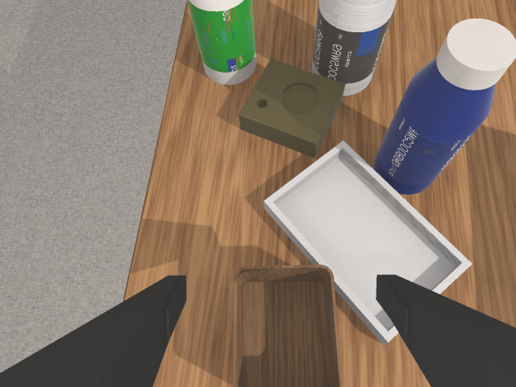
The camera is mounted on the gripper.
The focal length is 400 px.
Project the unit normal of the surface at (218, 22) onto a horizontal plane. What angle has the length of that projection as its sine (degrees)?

90

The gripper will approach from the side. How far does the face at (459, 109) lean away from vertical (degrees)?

19

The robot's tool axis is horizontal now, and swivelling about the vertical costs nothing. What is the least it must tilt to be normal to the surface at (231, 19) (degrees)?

0

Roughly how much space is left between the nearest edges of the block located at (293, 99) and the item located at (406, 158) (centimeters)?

4.0

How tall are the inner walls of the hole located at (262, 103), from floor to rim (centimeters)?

0.7

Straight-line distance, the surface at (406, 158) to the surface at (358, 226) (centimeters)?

5.5

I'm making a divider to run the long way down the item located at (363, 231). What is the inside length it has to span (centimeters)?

10.4

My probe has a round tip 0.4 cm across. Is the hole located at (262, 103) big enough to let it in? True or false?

true

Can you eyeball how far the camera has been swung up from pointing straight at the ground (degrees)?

23

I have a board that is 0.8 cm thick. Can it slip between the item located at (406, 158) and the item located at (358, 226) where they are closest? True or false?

false

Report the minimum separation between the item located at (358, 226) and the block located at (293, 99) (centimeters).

0.8

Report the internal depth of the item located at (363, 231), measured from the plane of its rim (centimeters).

1.1

